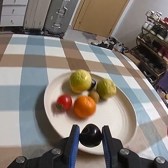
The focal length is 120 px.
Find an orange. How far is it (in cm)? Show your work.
Pixel: (84, 106)
Edges: (77, 116), (92, 98)
Apparent size = √((92 - 77)² + (116 - 98)²) = 23 px
Actual size ≈ 4.1 cm
Distance from the camera = focal length × actual size / apparent size = 120 × 4.1 / 23 = 21.4 cm
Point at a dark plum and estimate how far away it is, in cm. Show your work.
Pixel: (90, 138)
Edges: (84, 146), (98, 127)
Apparent size = √((98 - 84)² + (146 - 127)²) = 24 px
Actual size ≈ 2.4 cm
Distance from the camera = focal length × actual size / apparent size = 120 × 2.4 / 24 = 12.0 cm
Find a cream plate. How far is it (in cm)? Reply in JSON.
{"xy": [124, 116], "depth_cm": 26.1}
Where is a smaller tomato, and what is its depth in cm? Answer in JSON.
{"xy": [64, 102], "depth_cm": 19.6}
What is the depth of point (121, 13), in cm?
205.3
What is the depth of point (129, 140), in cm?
20.0
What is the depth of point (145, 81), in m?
0.468
